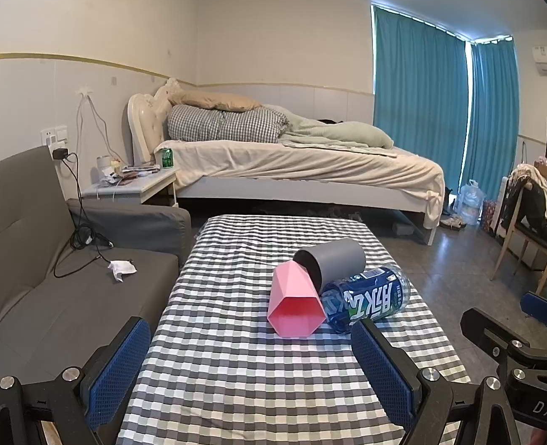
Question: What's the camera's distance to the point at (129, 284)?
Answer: 26.1 inches.

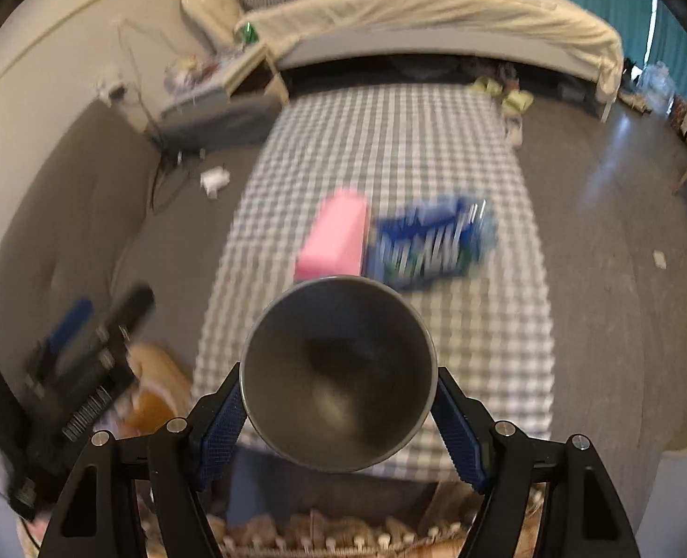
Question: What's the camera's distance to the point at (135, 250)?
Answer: 29.7 inches.

